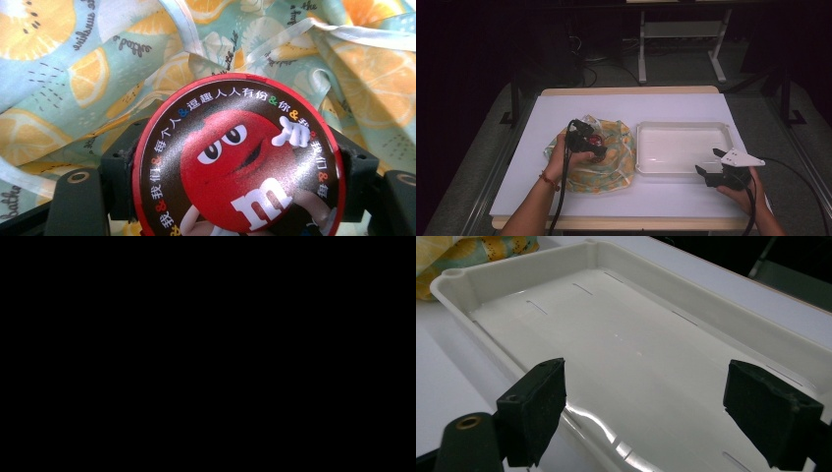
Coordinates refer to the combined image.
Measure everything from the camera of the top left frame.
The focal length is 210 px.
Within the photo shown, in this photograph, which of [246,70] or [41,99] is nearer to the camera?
[41,99]

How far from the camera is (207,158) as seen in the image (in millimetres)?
69

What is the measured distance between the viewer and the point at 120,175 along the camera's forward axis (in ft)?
0.229

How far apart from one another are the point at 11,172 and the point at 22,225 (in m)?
0.037

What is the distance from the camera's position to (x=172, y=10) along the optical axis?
0.261 feet

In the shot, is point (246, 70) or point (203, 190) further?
point (246, 70)

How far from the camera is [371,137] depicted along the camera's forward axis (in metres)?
0.121

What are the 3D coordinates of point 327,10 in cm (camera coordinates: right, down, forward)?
(5.9, -5.4, 10.5)

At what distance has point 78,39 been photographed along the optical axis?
0.344 feet

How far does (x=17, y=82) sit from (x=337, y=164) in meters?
0.134

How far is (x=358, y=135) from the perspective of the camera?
13.2 cm

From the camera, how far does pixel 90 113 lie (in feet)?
0.319

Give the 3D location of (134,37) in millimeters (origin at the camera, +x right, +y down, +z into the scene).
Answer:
(-32, -35, 92)

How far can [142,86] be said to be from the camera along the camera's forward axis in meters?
0.117

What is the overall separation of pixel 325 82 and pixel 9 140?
16.0 cm

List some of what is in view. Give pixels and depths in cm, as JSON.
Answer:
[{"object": "round red-rimmed disc", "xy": [237, 157], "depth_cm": 6.9}, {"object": "crumpled cloth bag", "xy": [97, 74], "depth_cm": 9.1}]

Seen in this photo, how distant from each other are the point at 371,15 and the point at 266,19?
5.3 centimetres

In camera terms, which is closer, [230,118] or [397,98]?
[230,118]
